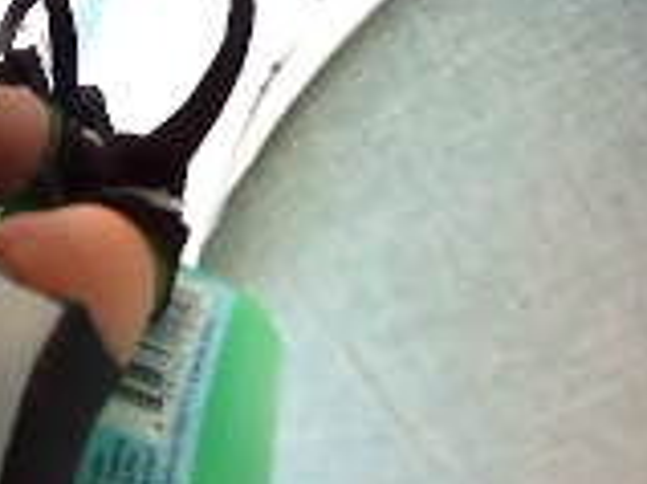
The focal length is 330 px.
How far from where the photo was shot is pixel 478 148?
0.381 ft

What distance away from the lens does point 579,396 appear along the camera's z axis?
108mm

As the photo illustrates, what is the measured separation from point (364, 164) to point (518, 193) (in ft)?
0.211

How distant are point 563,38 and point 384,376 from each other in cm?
17.3

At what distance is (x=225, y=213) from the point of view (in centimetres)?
17.6

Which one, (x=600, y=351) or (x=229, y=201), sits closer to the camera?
(x=600, y=351)

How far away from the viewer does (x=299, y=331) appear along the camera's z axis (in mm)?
166

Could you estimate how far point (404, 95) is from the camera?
0.126m

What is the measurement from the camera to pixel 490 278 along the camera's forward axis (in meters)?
0.121

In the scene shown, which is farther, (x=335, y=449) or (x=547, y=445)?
(x=335, y=449)

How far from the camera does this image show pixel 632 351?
9.4 centimetres

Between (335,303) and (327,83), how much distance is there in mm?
100

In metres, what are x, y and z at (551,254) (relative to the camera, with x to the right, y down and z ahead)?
(0.088, 0.005, 0.109)

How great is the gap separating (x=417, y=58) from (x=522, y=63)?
0.143 feet

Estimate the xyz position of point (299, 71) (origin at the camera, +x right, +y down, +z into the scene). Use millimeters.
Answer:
(-14, -75, 137)

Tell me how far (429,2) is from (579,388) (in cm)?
18.5

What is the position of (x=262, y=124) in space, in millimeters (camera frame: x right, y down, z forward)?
(-30, -54, 150)

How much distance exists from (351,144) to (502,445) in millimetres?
162

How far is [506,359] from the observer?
4.82 inches

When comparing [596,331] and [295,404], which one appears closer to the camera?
[596,331]

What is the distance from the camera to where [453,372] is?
0.440 ft
